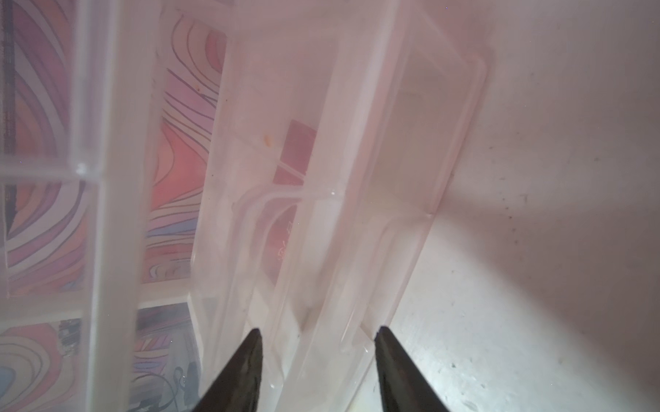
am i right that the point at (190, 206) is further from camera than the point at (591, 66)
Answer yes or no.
Yes.

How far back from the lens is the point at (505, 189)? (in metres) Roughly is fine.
0.11 metres.

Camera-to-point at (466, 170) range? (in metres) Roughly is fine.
0.13 metres.

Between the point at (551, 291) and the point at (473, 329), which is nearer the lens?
The point at (551, 291).

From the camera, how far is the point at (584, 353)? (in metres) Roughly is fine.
0.09 metres.

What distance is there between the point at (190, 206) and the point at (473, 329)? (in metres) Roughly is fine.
0.58 metres.

